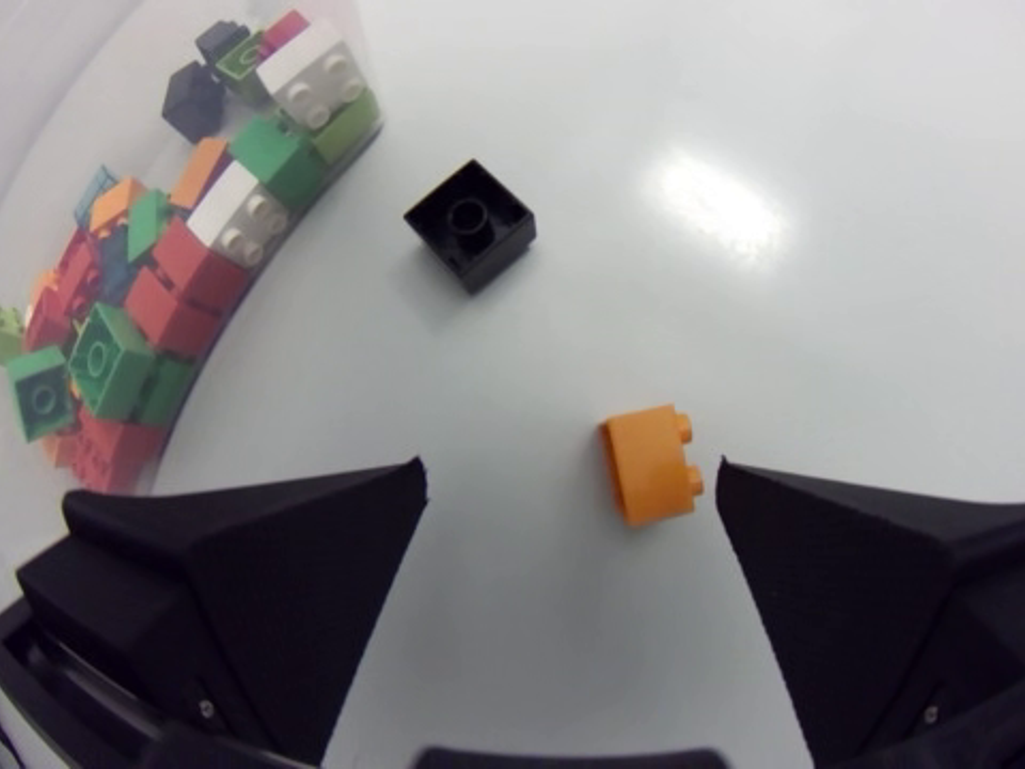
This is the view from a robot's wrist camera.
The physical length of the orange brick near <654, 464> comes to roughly 3 centimeters.
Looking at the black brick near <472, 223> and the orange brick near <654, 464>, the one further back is the black brick.
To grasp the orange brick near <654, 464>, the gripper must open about 2 centimeters.
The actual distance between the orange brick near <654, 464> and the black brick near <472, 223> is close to 10 centimeters.
